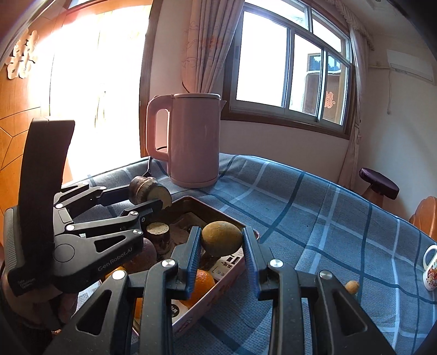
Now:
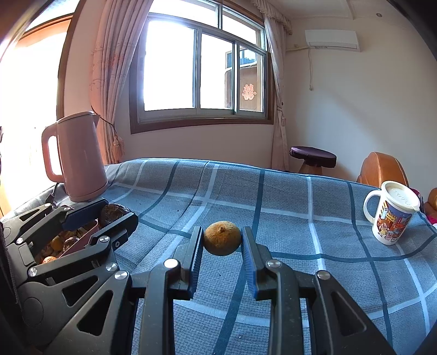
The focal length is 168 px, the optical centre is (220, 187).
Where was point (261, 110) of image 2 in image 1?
[340, 122]
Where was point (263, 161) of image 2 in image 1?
[332, 174]
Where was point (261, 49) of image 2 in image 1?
[346, 60]
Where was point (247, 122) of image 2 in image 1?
[327, 133]
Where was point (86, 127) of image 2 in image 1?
[210, 111]
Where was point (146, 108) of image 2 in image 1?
[238, 97]
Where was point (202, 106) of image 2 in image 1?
[290, 108]
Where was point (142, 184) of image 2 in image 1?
[263, 186]
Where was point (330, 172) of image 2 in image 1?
[390, 203]
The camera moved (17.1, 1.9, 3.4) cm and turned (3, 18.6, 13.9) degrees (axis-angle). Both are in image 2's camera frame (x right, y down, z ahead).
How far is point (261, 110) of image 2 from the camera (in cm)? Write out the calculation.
Match in image 1: (340, 122)
Lens distortion: too large to triangulate
Estimated depth ≈ 202.8 cm
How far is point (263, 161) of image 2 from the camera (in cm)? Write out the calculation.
Match in image 1: (332, 174)
Lens distortion: too large to triangulate
Estimated depth ≈ 222.0 cm
